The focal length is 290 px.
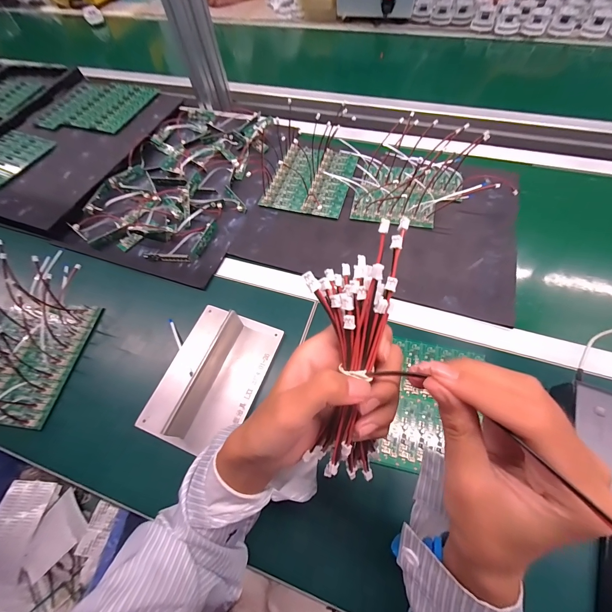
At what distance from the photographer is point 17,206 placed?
556mm

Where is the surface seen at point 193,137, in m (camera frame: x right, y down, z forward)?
(-0.264, -0.395, 0.677)

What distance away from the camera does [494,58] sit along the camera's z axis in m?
0.877

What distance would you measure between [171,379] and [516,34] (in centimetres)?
123.0

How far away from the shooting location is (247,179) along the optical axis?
608mm

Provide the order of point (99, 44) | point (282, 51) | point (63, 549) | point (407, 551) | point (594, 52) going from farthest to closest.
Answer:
point (282, 51), point (99, 44), point (594, 52), point (63, 549), point (407, 551)

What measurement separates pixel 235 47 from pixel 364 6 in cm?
59.8

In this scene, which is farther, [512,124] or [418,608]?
[512,124]

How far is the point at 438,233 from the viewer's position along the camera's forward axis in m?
0.520

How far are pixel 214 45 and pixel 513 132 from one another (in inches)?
28.08

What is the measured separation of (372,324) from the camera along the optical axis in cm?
16.0

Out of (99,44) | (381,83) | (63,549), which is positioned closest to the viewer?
(63,549)

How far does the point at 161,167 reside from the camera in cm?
62.7

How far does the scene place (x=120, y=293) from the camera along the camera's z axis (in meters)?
0.517

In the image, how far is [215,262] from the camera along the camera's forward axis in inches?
20.55

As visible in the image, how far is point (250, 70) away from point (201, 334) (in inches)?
55.65

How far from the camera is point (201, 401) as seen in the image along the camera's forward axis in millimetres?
397

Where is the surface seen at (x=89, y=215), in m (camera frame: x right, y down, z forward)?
(-0.431, -0.180, 0.573)

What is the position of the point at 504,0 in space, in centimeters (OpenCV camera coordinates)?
(56.7, -87.1, 82.1)

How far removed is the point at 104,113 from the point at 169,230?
0.405 meters

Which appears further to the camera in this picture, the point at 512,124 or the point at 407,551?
the point at 512,124

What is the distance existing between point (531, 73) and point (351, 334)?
122.1 cm

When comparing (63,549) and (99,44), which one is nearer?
(63,549)
